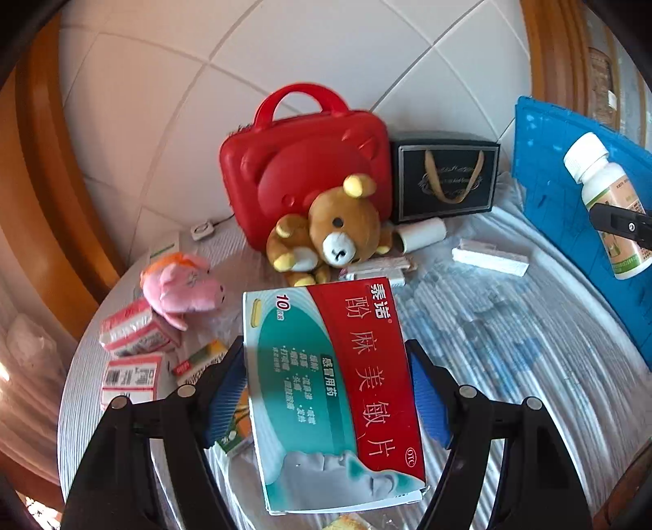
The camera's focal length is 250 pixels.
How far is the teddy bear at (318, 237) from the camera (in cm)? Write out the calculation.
Actual span ≈ 16.5 cm
Opposite edges: (269, 262), (376, 210)
Span in the image = √((376 - 269)² + (262 - 210)²) = 119 px
Depth = focal length · actual span / span in the image = 250 · 16.5 / 119 = 34.7 cm
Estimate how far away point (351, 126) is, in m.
0.342
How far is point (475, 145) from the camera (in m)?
0.396
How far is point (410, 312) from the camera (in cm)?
33.1
